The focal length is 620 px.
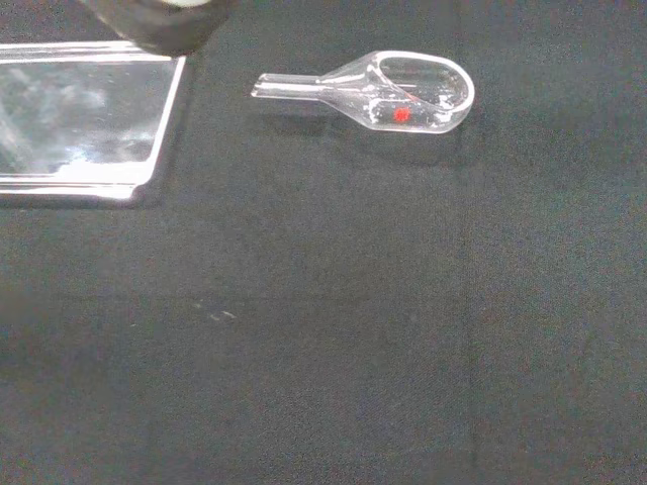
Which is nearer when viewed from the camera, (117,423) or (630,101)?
(117,423)

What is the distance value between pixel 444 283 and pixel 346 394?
65 mm

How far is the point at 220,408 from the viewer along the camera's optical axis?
24.4 cm

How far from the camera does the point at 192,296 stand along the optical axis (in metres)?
0.272

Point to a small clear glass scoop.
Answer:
[389, 89]

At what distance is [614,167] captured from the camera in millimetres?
294

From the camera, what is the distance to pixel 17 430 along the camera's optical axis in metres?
0.246

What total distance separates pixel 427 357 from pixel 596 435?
68mm

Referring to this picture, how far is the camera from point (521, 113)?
0.315 m

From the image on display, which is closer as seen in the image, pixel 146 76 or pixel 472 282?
pixel 472 282

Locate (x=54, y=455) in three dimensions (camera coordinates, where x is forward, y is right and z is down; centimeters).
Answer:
(24.0, -10.5, 8.2)

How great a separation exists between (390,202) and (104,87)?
178 millimetres

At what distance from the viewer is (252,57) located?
35.0cm

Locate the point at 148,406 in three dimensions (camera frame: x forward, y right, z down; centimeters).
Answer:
(24.7, -7.1, 6.5)

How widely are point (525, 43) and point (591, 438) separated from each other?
0.211 meters

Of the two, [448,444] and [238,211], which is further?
[238,211]

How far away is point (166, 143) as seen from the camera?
0.324 meters

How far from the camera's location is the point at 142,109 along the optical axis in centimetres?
33.6
